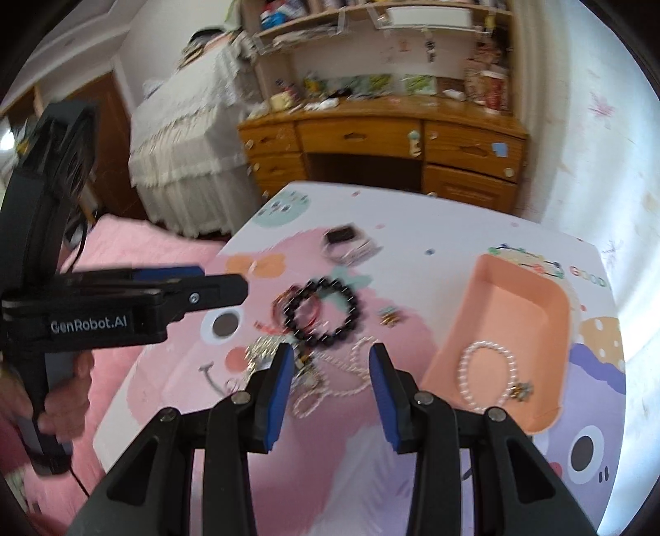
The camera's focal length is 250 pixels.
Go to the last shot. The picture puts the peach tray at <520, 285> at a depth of 10 inches.
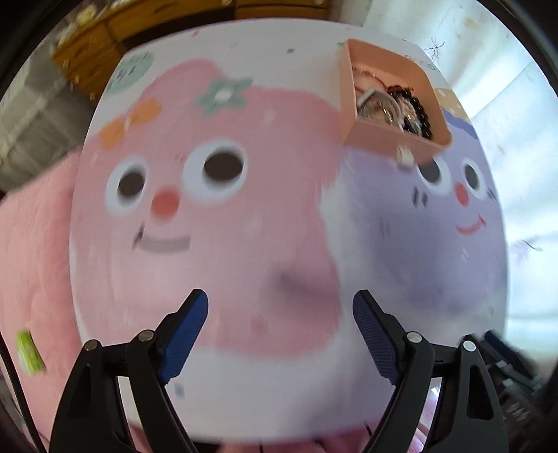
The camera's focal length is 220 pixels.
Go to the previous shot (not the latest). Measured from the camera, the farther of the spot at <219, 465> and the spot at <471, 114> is the spot at <471, 114>.
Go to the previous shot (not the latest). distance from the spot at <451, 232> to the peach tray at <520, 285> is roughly 5 inches
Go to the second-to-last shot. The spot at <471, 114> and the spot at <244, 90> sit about 42 inches from each other.
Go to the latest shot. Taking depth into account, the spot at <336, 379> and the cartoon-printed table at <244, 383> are 4 inches apart.
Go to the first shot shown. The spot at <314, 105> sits 32 inches from the camera.
